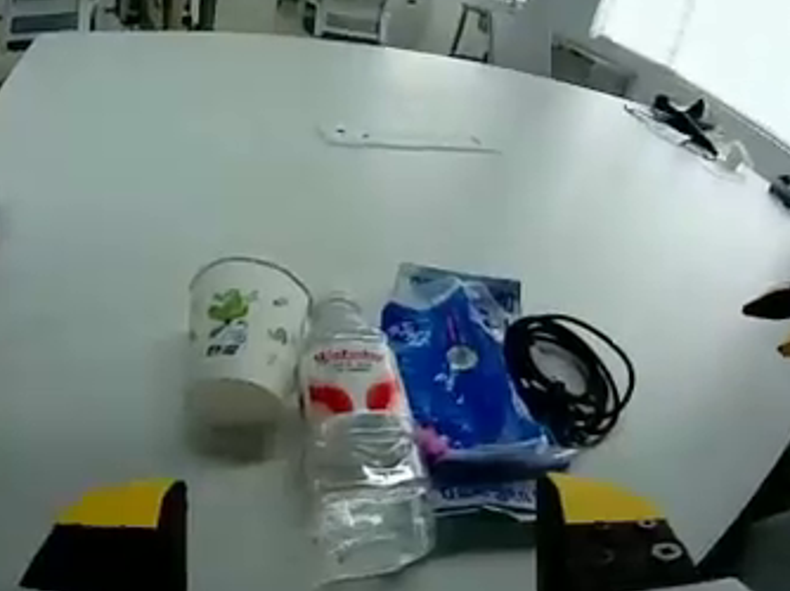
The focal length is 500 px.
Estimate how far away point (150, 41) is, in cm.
85.4
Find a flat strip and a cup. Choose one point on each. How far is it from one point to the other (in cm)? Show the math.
Flat strip: at (408, 138), depth ~ 67.4 cm
Cup: at (247, 341), depth ~ 24.2 cm
Difference across the image ~ 24.6 cm
Depth difference = 67.4 - 24.2 = 43.2 cm
Total distance = sqrt(difference across the image**2 + depth difference**2) = sqrt(24.6**2 + 43.2**2) = 49.7 cm
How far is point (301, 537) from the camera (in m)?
0.219
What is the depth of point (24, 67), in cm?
64.8
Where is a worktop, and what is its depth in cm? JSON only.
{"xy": [299, 176], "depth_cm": 51.5}
